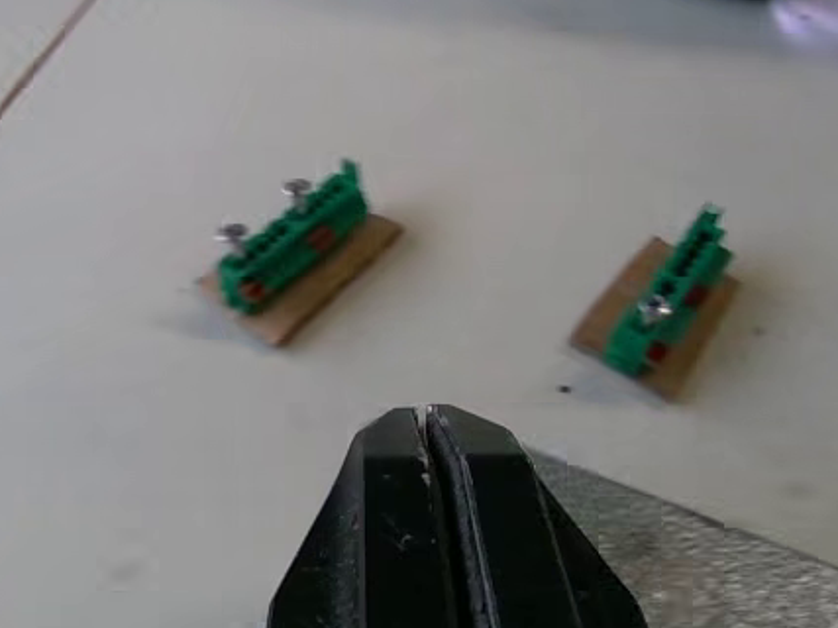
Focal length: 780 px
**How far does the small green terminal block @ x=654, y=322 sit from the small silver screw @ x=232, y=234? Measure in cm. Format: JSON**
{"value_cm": 9.8}

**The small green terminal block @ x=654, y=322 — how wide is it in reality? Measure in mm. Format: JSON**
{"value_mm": 12}

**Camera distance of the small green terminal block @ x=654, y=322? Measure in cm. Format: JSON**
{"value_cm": 17.4}

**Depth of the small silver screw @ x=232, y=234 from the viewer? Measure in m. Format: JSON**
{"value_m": 0.180}

